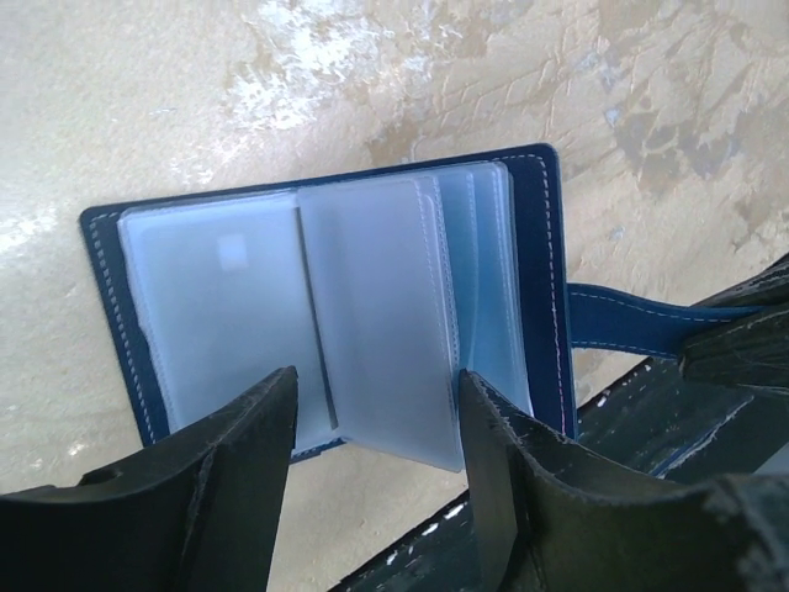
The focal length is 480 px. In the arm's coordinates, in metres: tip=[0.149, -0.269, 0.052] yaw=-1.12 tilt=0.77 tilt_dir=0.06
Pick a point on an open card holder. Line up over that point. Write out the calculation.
Open card holder: at (546, 271)
Where the gripper would land: (362, 367)
Error right in the picture ≈ 0.041 m
Error up in the picture ≈ 0.035 m
Picture right, in the arm's axes = (cos(yaw), sin(yaw)) = (cos(-1.12), sin(-1.12)) = (0.436, -0.900)
Picture up, in the arm's axes = (-sin(yaw), cos(yaw)) = (0.900, 0.436)
Move = error right * picture right + error up * picture up = 0.041 * (0.436, -0.900) + 0.035 * (0.900, 0.436) = (0.049, -0.022) m
New position = tip + move = (0.149, -0.269) + (0.049, -0.022) = (0.198, -0.291) m
Distance to move = sqrt(0.049^2 + (-0.022)^2) = 0.054 m
Lined up to begin with (within 0.02 m)? 0.054 >= 0.02, so no
